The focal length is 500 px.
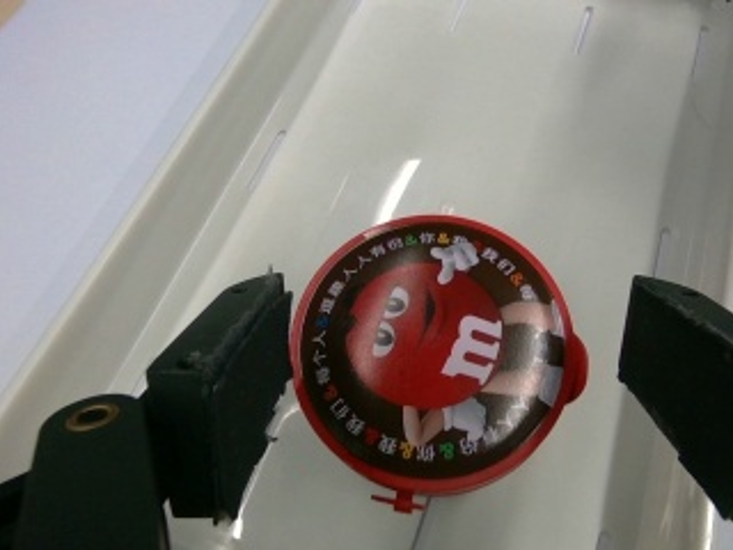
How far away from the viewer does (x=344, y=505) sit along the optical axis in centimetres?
17.2

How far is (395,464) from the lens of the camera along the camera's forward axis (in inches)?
4.00

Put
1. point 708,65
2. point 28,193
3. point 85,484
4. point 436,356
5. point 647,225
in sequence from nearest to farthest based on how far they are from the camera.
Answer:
point 85,484 < point 436,356 < point 647,225 < point 708,65 < point 28,193

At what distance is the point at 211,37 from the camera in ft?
0.94

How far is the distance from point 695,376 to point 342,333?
0.07 meters

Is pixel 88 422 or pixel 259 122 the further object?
pixel 259 122

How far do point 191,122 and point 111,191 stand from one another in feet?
0.24

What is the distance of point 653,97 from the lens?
0.707 feet

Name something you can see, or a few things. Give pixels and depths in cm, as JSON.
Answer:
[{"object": "round lid", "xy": [438, 354], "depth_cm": 10.8}]

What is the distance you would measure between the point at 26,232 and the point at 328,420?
0.714 ft

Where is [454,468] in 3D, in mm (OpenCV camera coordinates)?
(18, 39, 100)

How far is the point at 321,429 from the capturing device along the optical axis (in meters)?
0.11

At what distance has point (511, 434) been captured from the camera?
0.329 feet

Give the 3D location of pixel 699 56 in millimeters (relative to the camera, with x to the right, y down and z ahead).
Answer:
(156, -103, 218)

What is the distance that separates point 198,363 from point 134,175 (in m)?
0.21

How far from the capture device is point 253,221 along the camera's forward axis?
226mm

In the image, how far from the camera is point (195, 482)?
7.2cm

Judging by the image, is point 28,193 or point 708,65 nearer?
point 708,65
